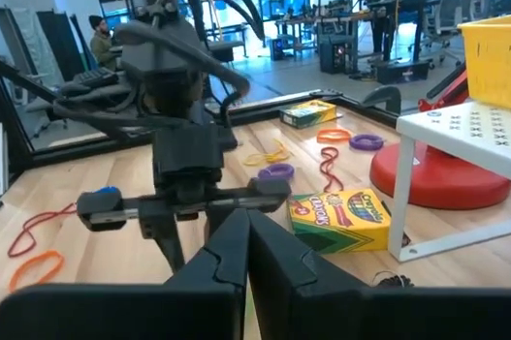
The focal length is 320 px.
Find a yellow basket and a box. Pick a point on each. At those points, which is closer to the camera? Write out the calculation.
Yellow basket: pixel (498, 38), depth ≈ 21.0 cm
Box: pixel (313, 112), depth ≈ 64.3 cm
Depths: 21.0 < 64.3
Closer: yellow basket
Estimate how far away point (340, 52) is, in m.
4.228
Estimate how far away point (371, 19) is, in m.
3.974
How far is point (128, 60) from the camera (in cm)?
23.5
